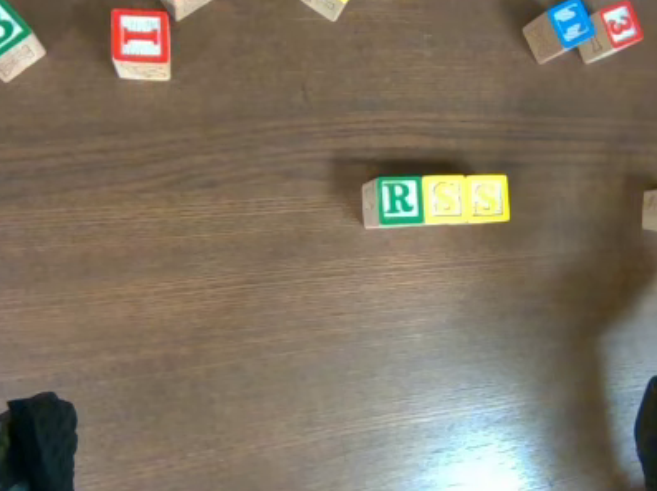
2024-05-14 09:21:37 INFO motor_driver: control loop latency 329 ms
**Question:** The red block at [141, 42] — depth, in cm? Number only.
**Answer:** 30.1

**Question:** In the real world, how wide is the red block at [141, 42], in cm? Number only.
**Answer:** 3.1

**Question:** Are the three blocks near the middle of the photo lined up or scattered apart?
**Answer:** They are lined up side by side in a row.

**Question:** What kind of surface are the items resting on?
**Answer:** They are resting on a brown surface with a wood-grain look.

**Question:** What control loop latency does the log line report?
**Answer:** The log line reports a control loop latency of 329 ms.

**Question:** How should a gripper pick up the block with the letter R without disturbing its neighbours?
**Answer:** Grip its free sides gently and lift slowly.

